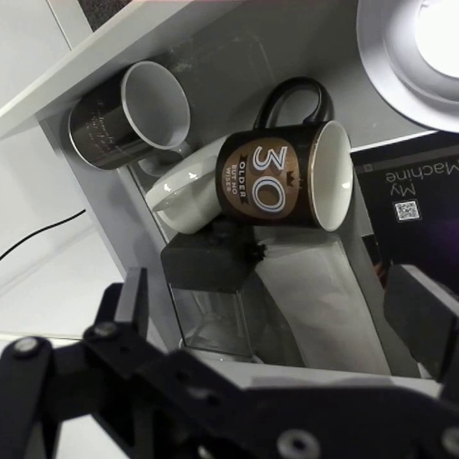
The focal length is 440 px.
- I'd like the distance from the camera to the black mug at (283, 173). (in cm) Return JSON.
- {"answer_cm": 33.8}
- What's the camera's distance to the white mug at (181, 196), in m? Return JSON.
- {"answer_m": 0.436}
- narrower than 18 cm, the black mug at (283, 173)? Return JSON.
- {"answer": true}
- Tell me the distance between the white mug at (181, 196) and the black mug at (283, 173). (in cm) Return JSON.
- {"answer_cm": 12.6}
